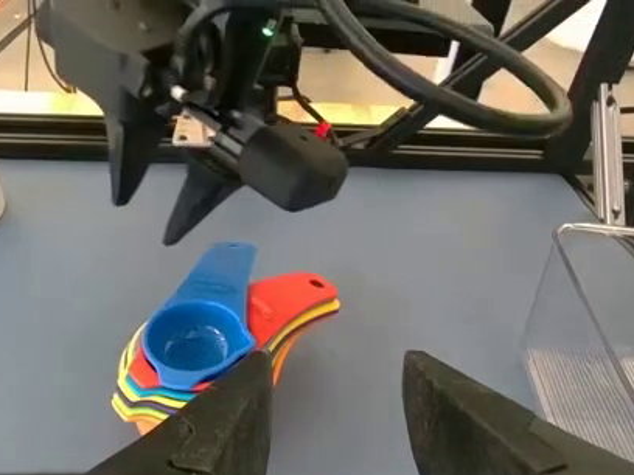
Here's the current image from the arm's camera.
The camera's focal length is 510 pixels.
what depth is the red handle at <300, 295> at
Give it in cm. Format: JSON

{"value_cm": 30}

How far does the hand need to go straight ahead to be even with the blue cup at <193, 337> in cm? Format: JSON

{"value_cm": 16}

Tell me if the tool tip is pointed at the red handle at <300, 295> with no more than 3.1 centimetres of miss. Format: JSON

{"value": false}

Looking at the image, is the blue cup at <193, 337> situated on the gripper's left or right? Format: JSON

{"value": "left"}

